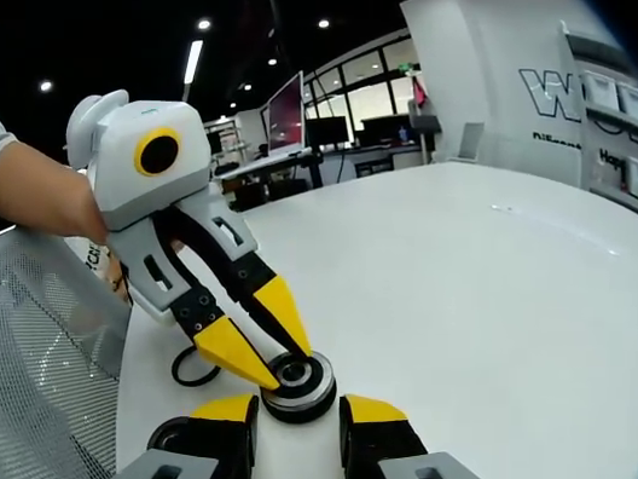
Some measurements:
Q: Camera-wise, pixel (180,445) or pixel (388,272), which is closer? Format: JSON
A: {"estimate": "pixel (180,445)"}
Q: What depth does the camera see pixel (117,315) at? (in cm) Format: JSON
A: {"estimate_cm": 24.0}
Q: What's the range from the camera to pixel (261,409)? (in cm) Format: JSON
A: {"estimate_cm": 12.1}
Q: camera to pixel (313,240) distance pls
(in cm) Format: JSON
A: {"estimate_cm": 35.4}
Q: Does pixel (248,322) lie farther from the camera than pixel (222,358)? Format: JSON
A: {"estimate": true}
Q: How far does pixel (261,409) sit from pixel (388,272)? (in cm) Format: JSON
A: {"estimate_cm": 17.2}
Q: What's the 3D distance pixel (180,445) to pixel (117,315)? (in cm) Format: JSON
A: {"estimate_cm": 28.8}
